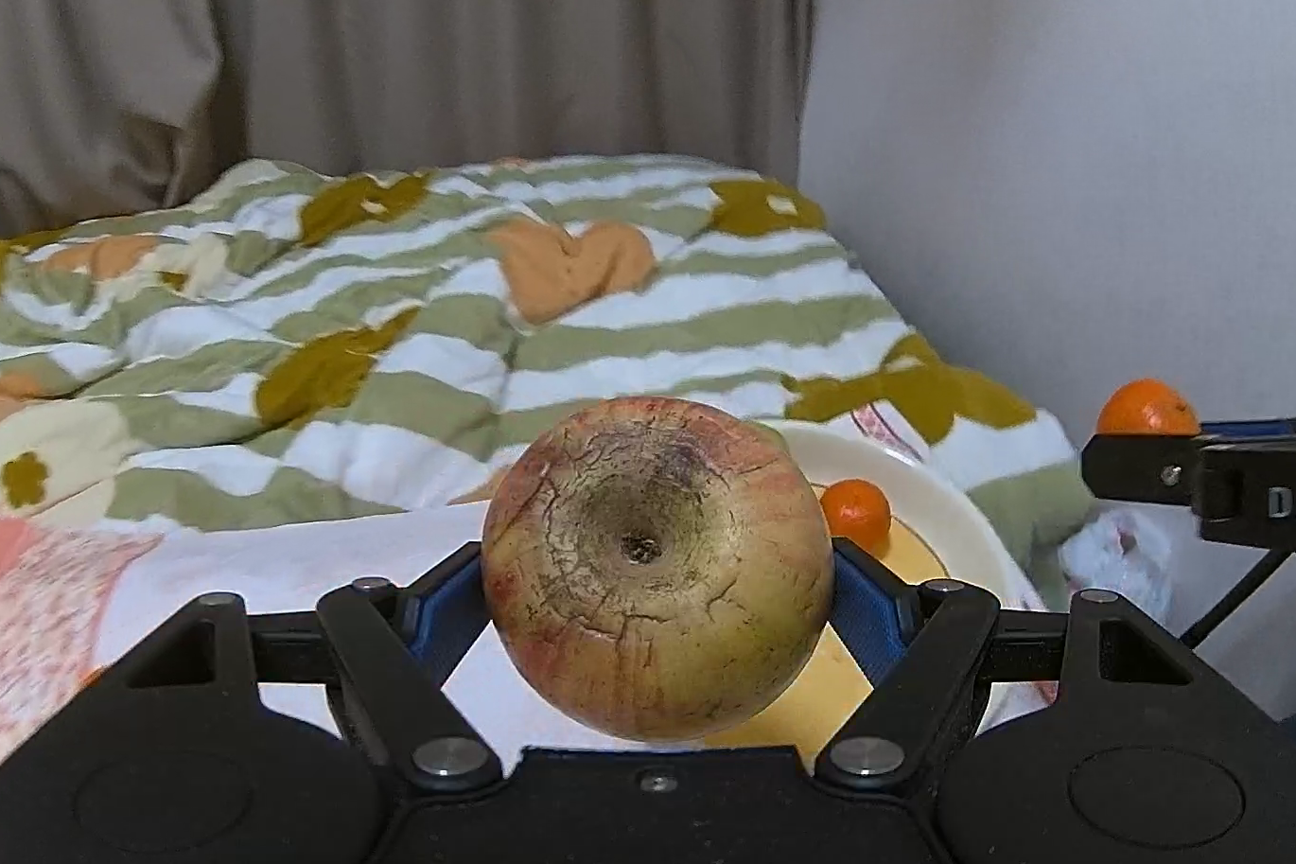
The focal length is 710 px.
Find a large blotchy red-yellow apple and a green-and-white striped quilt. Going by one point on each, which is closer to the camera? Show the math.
Large blotchy red-yellow apple: at (656, 551), depth ≈ 11.8 cm
Green-and-white striped quilt: at (293, 345), depth ≈ 75.2 cm
Compare the depths: 11.8 < 75.2
Answer: large blotchy red-yellow apple
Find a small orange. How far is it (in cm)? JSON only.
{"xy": [856, 508], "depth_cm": 32.4}
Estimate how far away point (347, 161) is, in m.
1.268
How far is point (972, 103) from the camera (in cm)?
85.1
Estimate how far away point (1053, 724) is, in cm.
6.1
